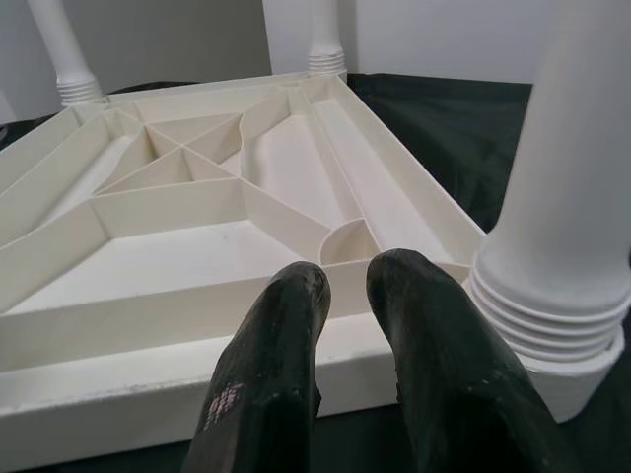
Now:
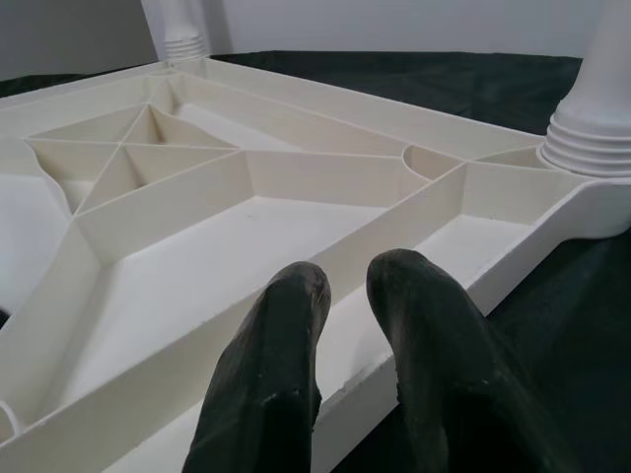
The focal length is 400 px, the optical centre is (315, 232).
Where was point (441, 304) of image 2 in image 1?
on the gripper
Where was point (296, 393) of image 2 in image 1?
on the gripper
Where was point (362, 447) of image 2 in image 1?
out of view
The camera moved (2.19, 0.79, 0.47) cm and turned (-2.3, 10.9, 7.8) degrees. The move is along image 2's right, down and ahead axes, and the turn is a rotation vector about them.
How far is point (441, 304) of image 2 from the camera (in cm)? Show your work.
Match in image 1: it moves with the camera, so can't triangulate
Depth: about 7.0 cm
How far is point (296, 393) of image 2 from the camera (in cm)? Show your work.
Match in image 1: it moves with the camera, so can't triangulate
Depth: about 5.8 cm
